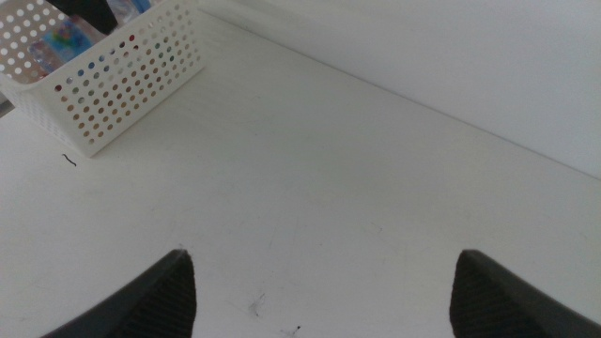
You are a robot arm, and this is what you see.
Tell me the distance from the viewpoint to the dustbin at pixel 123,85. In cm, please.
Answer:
55.8 centimetres
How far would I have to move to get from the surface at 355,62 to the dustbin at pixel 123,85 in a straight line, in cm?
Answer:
33.2 centimetres
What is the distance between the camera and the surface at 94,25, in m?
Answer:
0.514 metres
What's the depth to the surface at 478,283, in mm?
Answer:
102 millimetres
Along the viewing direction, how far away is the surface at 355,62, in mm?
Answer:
648 millimetres
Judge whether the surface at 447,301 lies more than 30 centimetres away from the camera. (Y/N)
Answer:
Y
